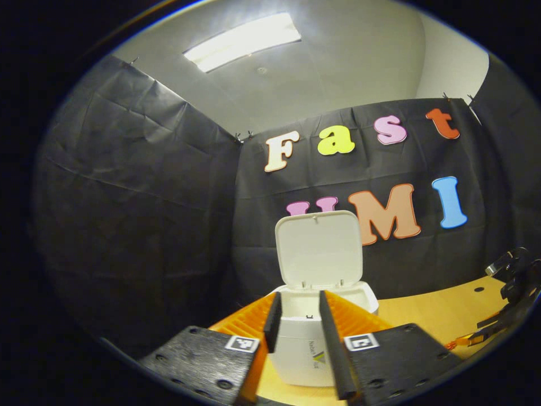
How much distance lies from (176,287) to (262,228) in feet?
2.127

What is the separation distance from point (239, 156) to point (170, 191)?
704 millimetres

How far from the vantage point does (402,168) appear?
28.08 inches

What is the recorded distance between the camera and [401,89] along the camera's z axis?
1.363 metres

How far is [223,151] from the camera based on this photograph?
114.0 centimetres

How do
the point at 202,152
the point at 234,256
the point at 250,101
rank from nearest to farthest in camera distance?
the point at 202,152, the point at 234,256, the point at 250,101

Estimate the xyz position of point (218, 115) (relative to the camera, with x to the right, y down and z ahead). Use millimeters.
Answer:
(-752, -1326, 2085)

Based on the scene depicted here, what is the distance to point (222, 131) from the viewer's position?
1130mm

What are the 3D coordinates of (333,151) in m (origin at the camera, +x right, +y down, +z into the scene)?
(0.356, -0.341, 0.940)

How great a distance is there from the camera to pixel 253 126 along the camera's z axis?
2.374 m

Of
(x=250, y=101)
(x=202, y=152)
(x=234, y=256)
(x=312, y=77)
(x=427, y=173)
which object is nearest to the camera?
(x=427, y=173)

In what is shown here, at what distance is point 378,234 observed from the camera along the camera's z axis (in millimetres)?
731

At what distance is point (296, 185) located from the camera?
1.026 meters

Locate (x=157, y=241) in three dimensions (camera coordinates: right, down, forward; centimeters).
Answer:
(-50.3, 18.5, 65.5)

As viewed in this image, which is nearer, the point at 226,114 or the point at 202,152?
the point at 202,152

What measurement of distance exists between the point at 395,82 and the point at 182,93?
8.488 ft

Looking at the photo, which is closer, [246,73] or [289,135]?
[289,135]

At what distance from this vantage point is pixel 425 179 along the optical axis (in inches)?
25.03

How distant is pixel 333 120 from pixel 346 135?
6.65 inches

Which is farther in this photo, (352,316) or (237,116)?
(237,116)

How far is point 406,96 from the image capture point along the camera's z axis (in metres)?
1.444

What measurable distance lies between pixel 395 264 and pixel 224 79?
236.2cm

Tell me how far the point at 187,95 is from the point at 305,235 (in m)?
2.295
